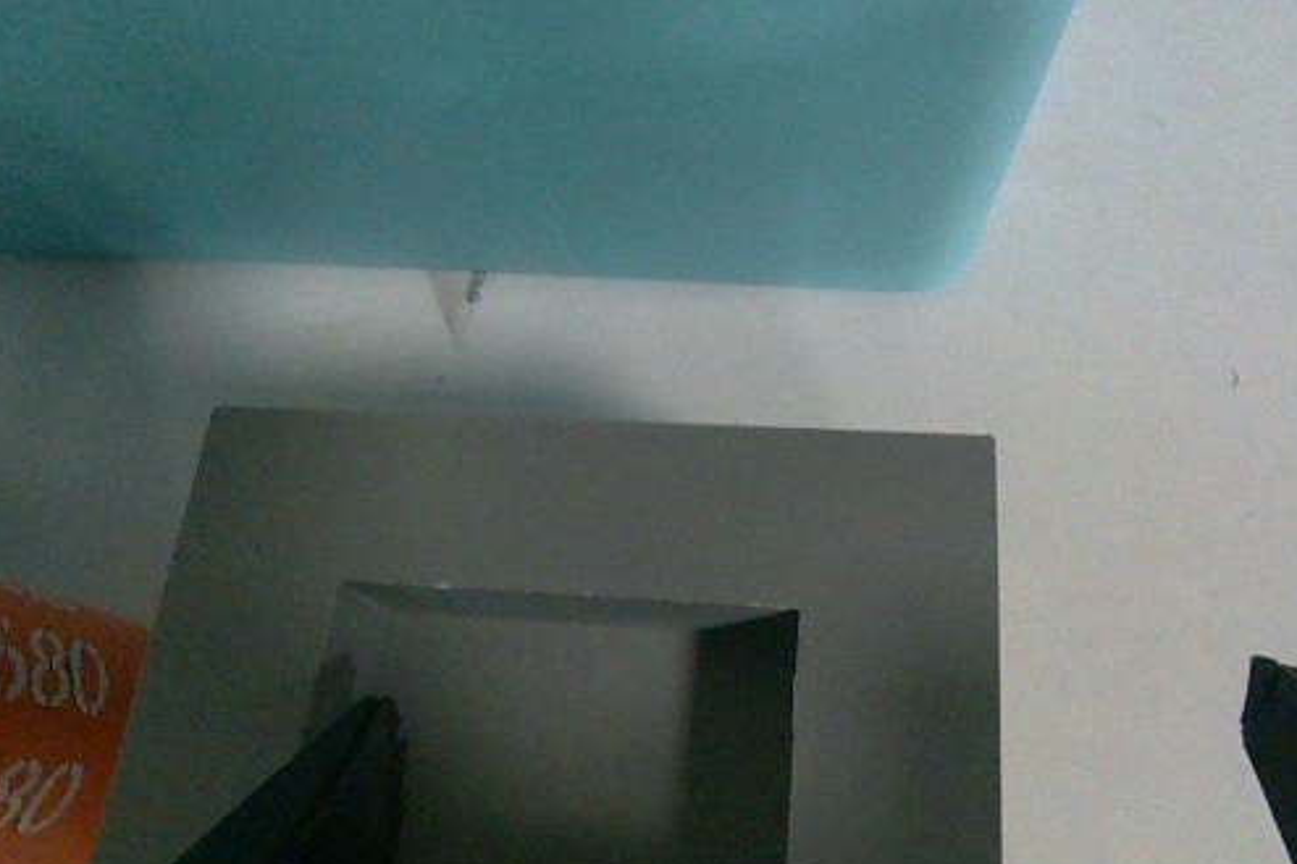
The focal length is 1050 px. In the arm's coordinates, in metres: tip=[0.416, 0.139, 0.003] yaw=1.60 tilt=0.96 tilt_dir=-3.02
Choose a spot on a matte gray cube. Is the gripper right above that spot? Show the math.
Matte gray cube: pixel (883, 560)
Spot straight below the gripper: (777, 709)
Gap right in the picture ≈ 0.011 m
Gap up in the picture ≈ 0.015 m
Picture right, in the arm's axes = (cos(yaw), sin(yaw)) = (cos(1.60), sin(1.60)) = (-0.029, 1.000)
Picture up, in the arm's axes = (-sin(yaw), cos(yaw)) = (-1.000, -0.029)
Move = gap right · picture right + gap up · picture up = 0.011 · (-0.029, 1.000) + 0.015 · (-1.000, -0.029) = (-0.015, 0.011) m
Target = tip + move = (0.416, 0.139) + (-0.015, 0.011) = (0.401, 0.150) m
Distance to move = √((-0.015)² + 0.011²) = 0.019 m
Lined up (within 0.02 m)? 0.019 < 0.02, so yes
